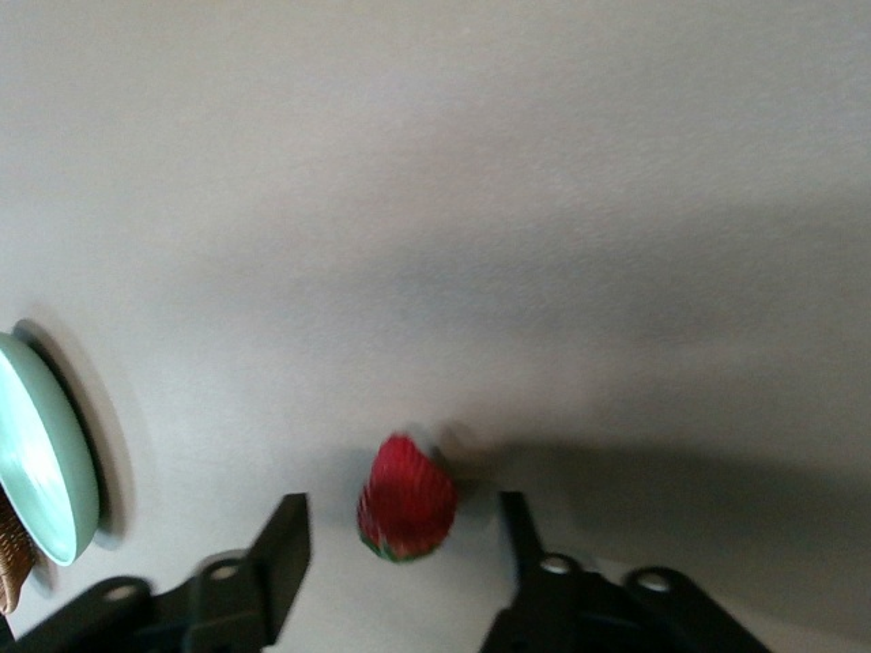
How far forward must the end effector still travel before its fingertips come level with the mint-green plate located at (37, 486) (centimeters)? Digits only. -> 26.5
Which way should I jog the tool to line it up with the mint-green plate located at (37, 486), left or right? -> left
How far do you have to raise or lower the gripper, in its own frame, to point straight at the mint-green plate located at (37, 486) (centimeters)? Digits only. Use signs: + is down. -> 10.3
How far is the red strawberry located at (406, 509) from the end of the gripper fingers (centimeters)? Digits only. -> 1.0
